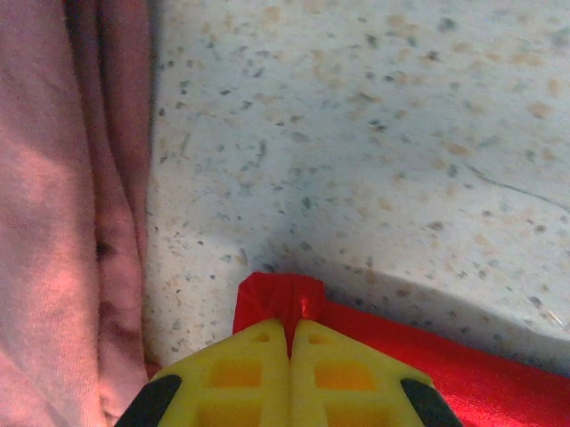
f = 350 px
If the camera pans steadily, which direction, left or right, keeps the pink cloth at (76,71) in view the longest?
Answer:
Left
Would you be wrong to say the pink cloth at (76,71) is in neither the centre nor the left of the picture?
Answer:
Yes
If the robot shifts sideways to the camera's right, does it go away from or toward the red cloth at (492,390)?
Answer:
Toward
